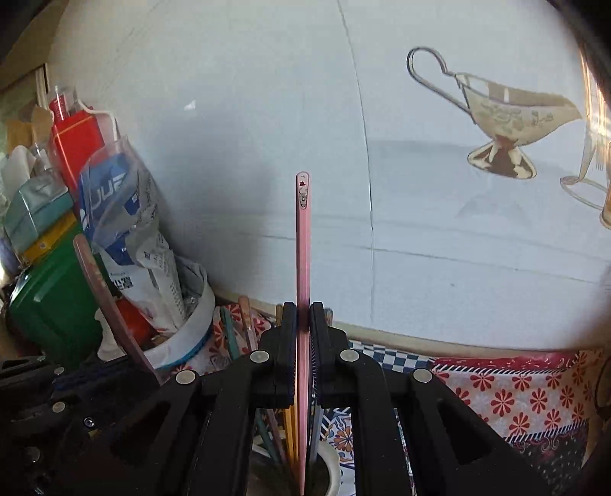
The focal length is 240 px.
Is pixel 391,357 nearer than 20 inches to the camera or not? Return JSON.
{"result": true}
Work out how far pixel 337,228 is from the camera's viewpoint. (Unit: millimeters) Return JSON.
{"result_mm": 204}
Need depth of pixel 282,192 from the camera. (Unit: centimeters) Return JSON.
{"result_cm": 20.4}
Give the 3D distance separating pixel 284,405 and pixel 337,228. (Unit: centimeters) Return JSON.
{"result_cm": 16.0}
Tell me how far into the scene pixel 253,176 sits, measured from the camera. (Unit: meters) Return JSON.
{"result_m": 0.206}
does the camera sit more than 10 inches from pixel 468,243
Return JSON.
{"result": false}
